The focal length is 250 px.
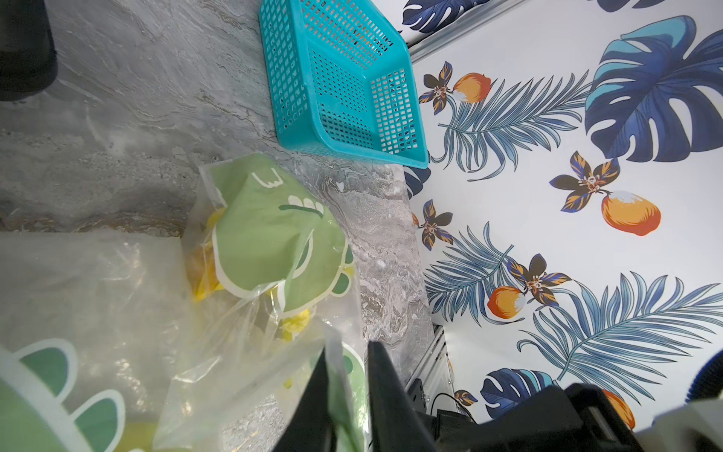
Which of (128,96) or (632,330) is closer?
(128,96)

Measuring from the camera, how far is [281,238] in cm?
24.7

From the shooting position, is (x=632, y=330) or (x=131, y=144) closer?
(x=131, y=144)

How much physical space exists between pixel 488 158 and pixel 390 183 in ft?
0.871

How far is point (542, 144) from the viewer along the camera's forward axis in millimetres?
580

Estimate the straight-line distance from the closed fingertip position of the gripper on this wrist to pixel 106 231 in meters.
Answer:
0.224

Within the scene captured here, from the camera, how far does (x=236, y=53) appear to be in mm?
319

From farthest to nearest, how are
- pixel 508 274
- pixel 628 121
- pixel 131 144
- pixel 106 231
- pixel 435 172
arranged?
pixel 435 172
pixel 508 274
pixel 628 121
pixel 131 144
pixel 106 231

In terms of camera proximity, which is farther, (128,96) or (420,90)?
(420,90)

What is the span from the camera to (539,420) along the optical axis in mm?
156

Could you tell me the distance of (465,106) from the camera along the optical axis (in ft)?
2.196

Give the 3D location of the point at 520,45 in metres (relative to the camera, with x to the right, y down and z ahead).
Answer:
(0.385, -0.371, 0.592)

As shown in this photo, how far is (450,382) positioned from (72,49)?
0.919 meters

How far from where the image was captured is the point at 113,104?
213 mm

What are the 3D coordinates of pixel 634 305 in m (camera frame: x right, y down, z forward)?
(0.561, 0.174, 0.509)

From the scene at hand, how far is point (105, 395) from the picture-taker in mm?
117

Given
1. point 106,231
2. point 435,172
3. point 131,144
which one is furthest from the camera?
point 435,172

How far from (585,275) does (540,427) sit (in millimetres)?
553

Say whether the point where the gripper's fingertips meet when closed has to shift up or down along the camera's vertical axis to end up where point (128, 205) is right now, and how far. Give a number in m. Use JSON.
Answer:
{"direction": "up", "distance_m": 0.057}

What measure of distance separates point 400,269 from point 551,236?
0.356 m

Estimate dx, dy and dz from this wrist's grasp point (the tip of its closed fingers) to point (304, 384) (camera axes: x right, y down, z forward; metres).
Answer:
(-0.066, 0.150, 0.223)

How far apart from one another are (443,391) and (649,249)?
539 mm

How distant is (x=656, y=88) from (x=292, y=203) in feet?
2.294

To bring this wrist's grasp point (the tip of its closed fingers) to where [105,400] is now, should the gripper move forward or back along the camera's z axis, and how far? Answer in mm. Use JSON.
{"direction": "forward", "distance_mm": 21}

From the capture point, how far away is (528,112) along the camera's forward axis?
59.1cm

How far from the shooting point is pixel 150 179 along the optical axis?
22.6cm

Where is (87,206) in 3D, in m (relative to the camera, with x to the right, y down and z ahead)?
(-0.204, -0.005, 0.192)
